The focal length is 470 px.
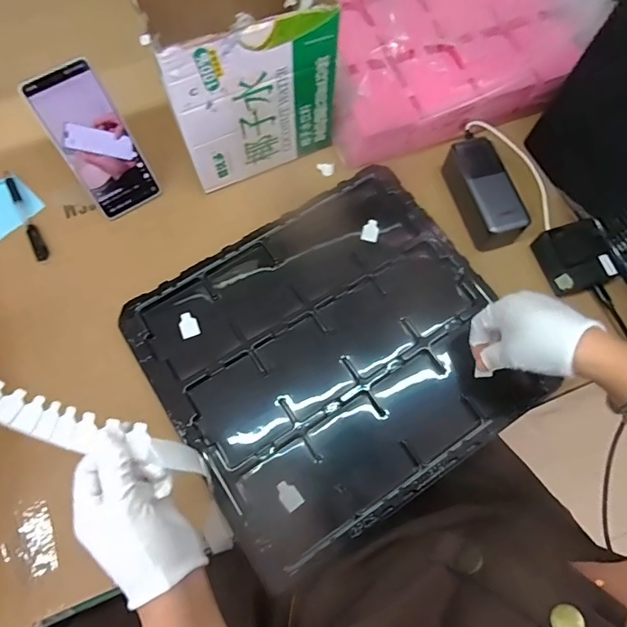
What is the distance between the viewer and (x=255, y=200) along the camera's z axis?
601mm

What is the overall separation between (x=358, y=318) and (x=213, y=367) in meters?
0.171

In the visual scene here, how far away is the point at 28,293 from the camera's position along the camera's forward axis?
55.3 cm

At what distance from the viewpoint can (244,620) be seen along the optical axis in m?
0.474

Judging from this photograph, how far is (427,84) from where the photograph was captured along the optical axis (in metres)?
0.586

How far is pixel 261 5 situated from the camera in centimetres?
54.5

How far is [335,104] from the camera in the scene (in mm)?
566

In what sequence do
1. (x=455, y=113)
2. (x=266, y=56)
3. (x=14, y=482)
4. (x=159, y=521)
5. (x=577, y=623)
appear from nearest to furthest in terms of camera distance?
(x=577, y=623) < (x=159, y=521) < (x=266, y=56) < (x=14, y=482) < (x=455, y=113)

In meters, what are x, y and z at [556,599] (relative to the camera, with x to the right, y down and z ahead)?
(0.136, 0.160, 0.262)

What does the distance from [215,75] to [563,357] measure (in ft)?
1.349

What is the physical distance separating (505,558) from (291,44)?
47.2cm

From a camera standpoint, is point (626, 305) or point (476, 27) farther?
point (476, 27)

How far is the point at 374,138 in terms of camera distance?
0.590 meters

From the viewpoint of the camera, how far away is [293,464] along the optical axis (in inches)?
19.00

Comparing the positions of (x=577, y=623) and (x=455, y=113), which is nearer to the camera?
(x=577, y=623)

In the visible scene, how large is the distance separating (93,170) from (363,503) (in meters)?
0.478

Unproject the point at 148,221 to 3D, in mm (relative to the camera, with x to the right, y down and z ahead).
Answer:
(-208, -116, 594)

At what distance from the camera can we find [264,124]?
1.787 ft

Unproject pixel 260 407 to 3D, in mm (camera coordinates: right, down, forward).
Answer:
(-57, 101, 504)

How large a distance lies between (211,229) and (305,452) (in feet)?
0.959

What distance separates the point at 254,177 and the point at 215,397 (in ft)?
0.957

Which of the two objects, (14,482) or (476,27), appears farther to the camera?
(476,27)

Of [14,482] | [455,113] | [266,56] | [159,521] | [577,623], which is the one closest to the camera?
[577,623]
